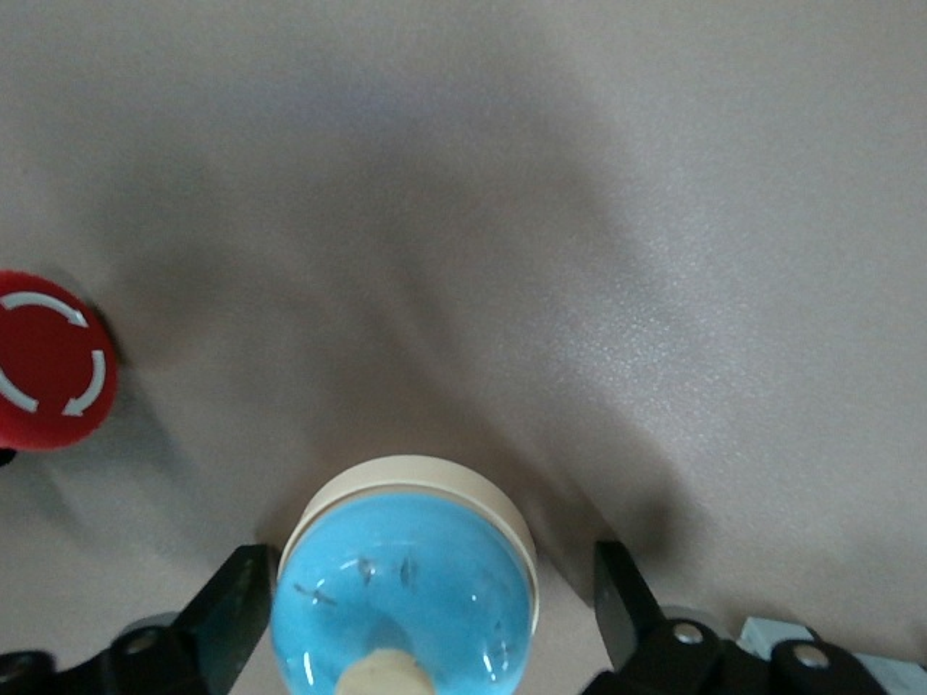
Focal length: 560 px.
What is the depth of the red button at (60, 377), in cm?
12.4
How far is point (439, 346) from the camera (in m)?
0.131
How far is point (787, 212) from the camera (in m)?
0.121
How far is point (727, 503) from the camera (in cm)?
13.8
